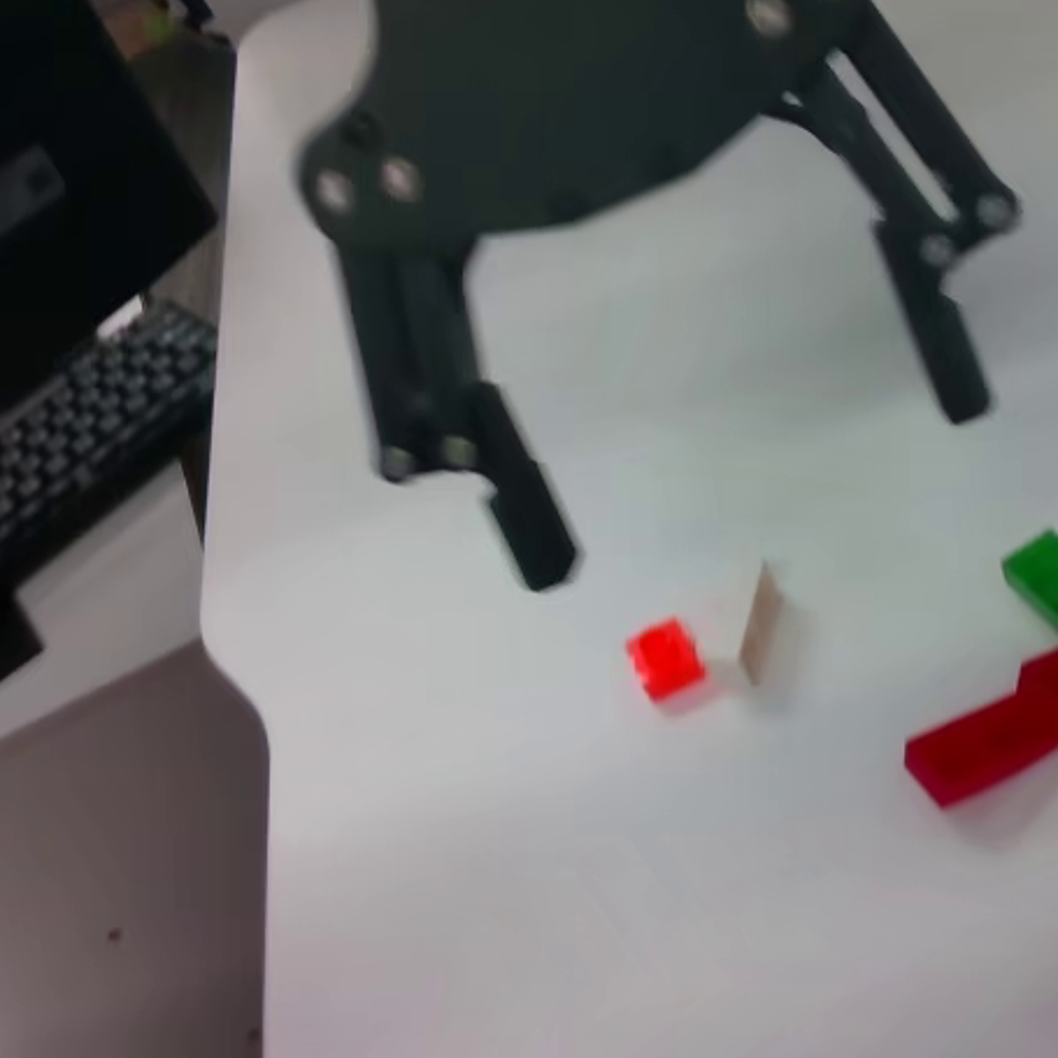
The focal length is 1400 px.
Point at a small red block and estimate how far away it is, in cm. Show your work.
Pixel: (663, 652)
Endpoints: (652, 627), (680, 691)
Size in pixels = √((680 - 652)² + (691 - 627)²) = 70 px
Physical size ≈ 1.8 cm
Distance from the camera = focal length · physical size / size in pixels = 1400 · 1.8 / 70 = 36.0 cm
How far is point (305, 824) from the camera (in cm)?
36.5
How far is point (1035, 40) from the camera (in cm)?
49.4
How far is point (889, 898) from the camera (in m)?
0.306
